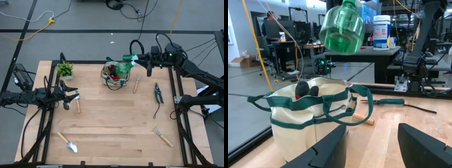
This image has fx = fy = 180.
Q1. how far is the bag located at x=311, y=116 in front of gripper along the direction its pointing
Give it in inches.
A1. Approximately 8 inches

Q2. fingertips to the red-black glove located at x=306, y=89 under 26 inches?
A2. Yes

Q3. Which direction and how far sideways to align the fingertips with the bag located at x=311, y=116 in inches?
A3. 4 inches left

